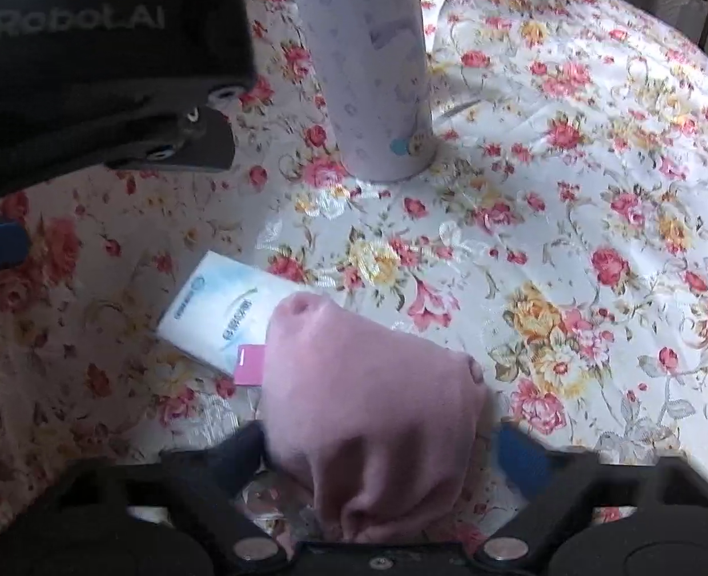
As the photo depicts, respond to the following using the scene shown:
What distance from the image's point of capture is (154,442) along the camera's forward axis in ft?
0.620

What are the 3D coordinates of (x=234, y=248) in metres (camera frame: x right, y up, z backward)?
(-0.070, 0.024, -0.241)

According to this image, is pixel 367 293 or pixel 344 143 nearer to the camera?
pixel 367 293

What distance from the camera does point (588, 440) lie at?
0.156m

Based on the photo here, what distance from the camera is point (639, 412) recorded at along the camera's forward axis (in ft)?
0.513

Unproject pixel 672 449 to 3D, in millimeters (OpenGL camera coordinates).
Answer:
(144, -71, -143)

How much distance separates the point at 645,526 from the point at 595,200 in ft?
0.715

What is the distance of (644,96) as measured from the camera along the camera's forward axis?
269 mm

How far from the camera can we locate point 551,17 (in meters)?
0.355

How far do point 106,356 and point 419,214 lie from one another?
186 millimetres

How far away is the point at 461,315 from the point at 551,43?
27.7 cm

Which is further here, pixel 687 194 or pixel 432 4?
pixel 432 4

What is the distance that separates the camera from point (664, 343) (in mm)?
169

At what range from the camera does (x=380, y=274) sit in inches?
8.66

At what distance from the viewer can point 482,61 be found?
31.2cm

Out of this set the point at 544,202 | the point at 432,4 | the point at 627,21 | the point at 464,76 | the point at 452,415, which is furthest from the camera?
the point at 627,21

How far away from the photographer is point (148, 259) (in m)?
0.208

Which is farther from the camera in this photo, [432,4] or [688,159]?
[432,4]

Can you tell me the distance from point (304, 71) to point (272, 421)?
24.8 centimetres

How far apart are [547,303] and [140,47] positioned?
0.197 metres

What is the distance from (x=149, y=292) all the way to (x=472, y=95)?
0.244 metres

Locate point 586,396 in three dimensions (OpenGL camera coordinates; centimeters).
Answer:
(10.3, -4.7, -16.6)

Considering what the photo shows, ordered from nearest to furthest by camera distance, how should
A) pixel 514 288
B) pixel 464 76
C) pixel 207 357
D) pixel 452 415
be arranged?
pixel 452 415, pixel 207 357, pixel 514 288, pixel 464 76
